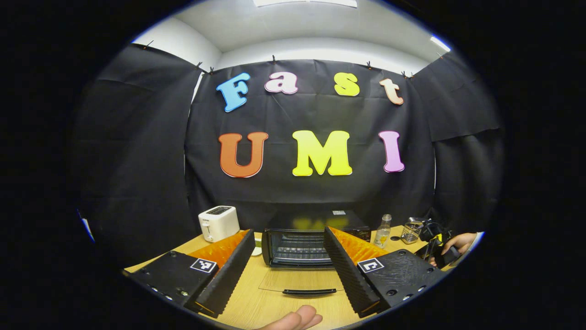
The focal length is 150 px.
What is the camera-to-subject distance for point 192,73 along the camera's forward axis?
0.68 metres

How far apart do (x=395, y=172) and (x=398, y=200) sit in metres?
0.19

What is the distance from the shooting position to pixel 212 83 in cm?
80.9

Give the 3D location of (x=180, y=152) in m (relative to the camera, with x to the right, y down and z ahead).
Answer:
(-0.683, -0.104, 0.709)

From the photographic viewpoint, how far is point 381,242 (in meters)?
0.40

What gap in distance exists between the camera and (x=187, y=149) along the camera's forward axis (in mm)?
773

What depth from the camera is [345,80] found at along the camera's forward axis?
2.597ft

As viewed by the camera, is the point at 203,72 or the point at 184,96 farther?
the point at 203,72

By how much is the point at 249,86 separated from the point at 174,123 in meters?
0.57

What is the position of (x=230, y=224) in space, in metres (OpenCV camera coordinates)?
(-0.288, 0.308, 0.607)

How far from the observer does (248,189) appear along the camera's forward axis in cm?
79.2

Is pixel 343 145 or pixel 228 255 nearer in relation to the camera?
pixel 228 255

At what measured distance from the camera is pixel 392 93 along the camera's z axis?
2.317 feet

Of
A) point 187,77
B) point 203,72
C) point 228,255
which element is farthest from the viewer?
point 203,72

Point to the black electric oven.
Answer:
(316, 240)

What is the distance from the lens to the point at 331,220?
45.1 centimetres

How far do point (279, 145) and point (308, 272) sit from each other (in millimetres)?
707

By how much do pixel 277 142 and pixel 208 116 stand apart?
20.46 inches

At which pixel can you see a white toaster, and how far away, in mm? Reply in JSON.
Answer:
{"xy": [219, 223], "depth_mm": 511}
